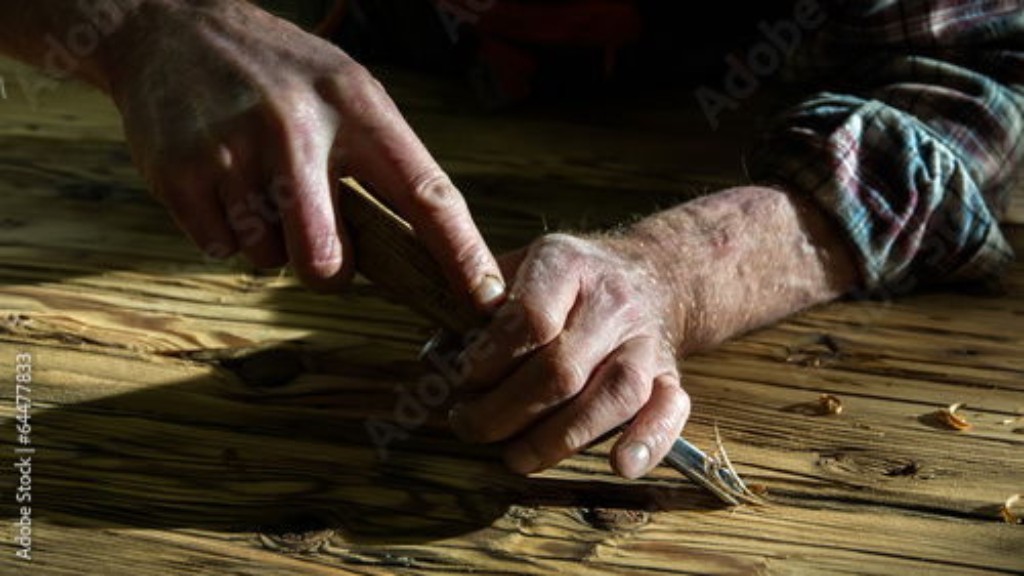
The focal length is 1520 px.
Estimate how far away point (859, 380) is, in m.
0.742
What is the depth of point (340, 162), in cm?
65.2
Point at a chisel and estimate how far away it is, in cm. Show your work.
Location: (437, 306)
Endpoints: (338, 203), (748, 503)
Size in the image = sqrt((748 - 338)^2 + (503 - 203)^2) = 508 px
Physical size: about 22.0 cm
Distance from the camera = focal length * physical size / size in the image = 1520 * 22.0 / 508 = 65.8 cm
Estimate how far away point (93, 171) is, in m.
0.942
